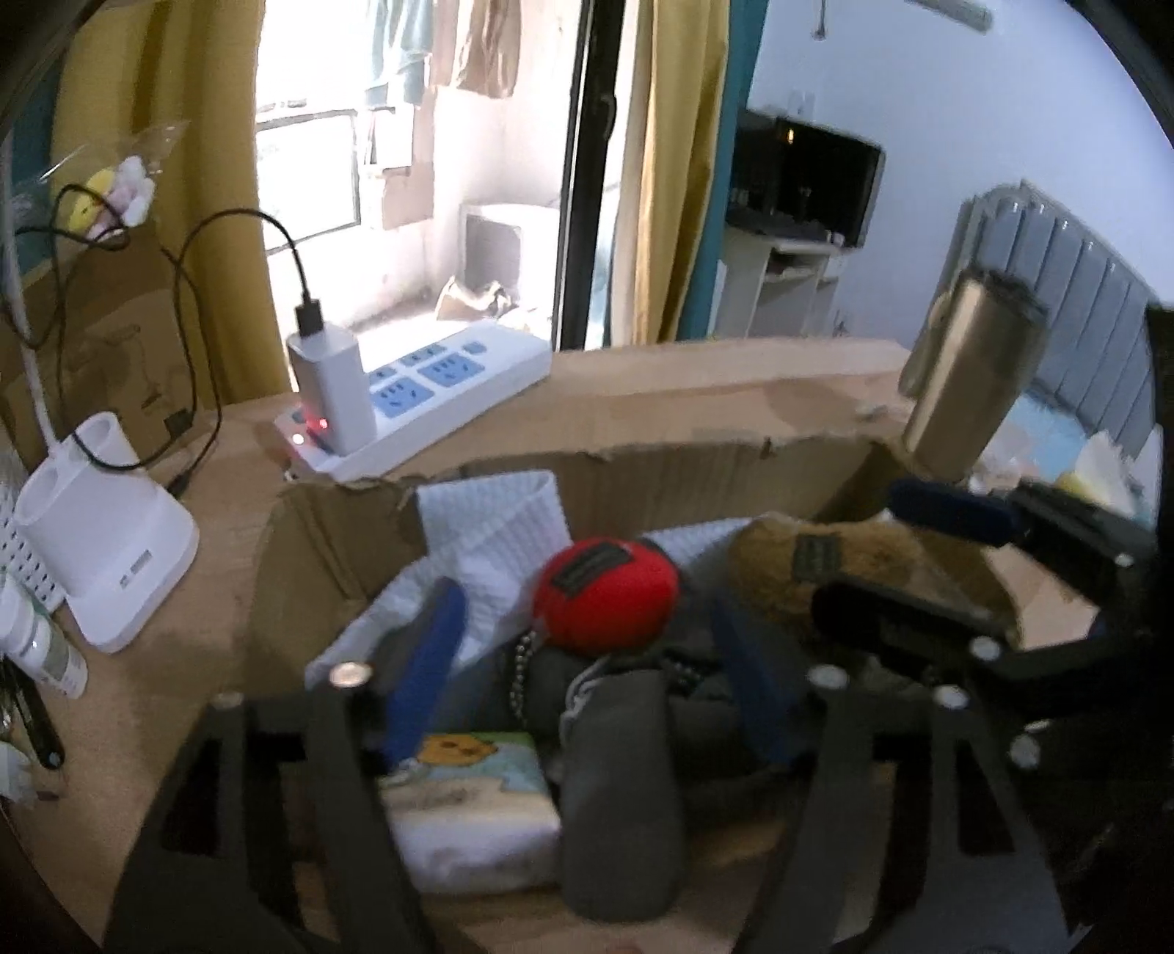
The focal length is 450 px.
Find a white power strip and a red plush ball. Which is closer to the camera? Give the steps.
White power strip: pixel (433, 387), depth ≈ 26.0 cm
Red plush ball: pixel (610, 594), depth ≈ 13.1 cm
Compare the depths: 13.1 < 26.0
Closer to the camera: red plush ball
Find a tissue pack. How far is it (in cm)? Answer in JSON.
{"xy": [468, 798], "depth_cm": 7.6}
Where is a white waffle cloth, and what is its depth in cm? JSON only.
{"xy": [492, 530], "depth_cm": 13.8}
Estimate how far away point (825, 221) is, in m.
1.320
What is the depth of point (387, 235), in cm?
186.4
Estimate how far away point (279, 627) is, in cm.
10.8
